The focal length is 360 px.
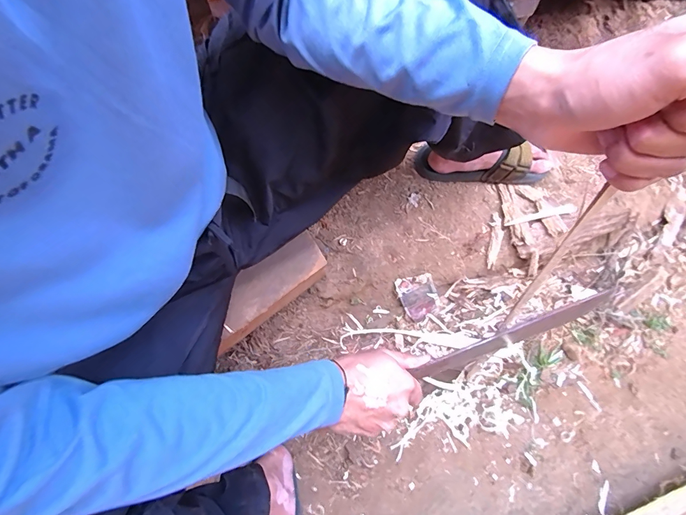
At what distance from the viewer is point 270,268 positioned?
0.599m

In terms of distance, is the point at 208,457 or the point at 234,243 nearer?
the point at 208,457

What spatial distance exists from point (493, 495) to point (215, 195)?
660mm

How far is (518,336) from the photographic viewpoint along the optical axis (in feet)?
1.615

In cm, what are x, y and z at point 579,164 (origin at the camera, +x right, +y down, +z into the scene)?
(51.8, -20.5, 80.0)

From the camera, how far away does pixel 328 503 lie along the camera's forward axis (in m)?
0.647

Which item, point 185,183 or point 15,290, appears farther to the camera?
point 185,183

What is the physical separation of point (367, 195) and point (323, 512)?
590 millimetres

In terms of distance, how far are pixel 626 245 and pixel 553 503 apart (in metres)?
0.568

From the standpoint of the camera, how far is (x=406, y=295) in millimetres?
744

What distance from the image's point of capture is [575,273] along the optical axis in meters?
0.798

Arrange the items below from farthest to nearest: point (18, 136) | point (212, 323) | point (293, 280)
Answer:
point (293, 280)
point (212, 323)
point (18, 136)

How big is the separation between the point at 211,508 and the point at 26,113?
42.1cm

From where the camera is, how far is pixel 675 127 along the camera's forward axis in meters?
0.187

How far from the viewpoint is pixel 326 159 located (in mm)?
434

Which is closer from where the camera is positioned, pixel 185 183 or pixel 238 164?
pixel 185 183

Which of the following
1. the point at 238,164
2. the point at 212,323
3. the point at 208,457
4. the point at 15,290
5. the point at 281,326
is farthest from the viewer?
the point at 281,326

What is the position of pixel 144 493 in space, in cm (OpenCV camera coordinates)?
(-14.3, 17.0, 26.3)

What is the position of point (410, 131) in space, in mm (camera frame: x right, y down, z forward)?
(72, -133, 384)

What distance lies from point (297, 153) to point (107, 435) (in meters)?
0.315

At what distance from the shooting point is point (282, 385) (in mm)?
349

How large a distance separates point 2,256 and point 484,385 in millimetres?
764

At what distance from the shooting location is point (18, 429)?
0.700 ft
